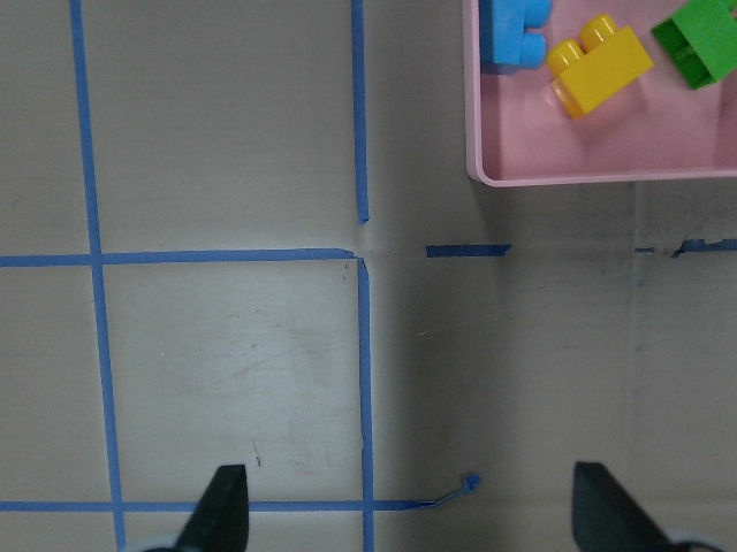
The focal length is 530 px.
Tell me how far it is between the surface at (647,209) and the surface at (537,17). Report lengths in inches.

7 in

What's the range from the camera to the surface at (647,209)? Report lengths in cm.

46 cm

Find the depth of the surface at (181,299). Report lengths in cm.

48 cm

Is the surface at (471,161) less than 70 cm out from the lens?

Yes

